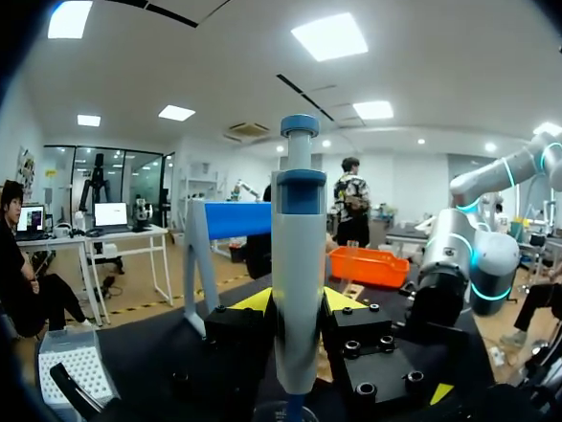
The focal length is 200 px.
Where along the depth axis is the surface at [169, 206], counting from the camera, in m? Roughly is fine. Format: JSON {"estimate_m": 5.3}
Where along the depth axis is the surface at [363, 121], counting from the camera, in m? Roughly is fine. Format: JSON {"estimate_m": 3.4}
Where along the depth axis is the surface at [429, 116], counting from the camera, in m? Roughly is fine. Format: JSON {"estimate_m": 2.5}
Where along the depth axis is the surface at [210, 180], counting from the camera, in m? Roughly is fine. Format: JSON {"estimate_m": 4.8}
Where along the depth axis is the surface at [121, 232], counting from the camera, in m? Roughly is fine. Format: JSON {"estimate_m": 1.3}
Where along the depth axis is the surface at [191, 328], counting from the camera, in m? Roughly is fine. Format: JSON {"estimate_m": 0.4}
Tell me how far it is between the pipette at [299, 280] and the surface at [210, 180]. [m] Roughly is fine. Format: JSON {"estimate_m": 5.1}
